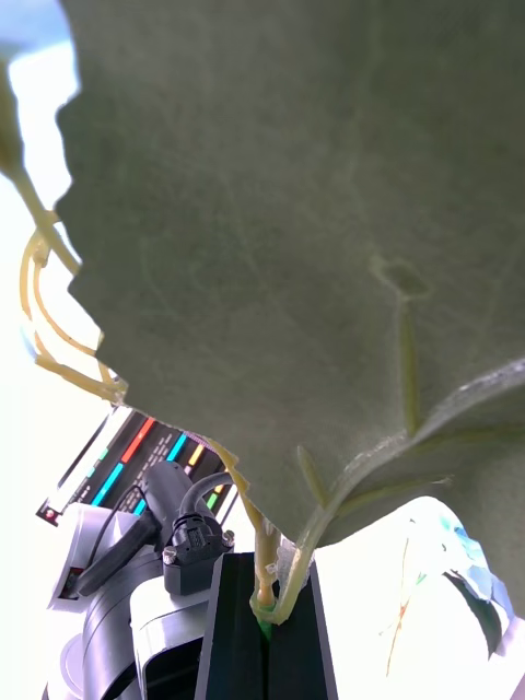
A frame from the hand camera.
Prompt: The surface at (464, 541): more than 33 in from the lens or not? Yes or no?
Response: no

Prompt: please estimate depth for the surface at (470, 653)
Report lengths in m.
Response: 0.432

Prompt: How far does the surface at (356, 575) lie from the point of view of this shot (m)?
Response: 0.617

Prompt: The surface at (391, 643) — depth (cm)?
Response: 54.3

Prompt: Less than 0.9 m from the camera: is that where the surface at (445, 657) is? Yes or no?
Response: yes

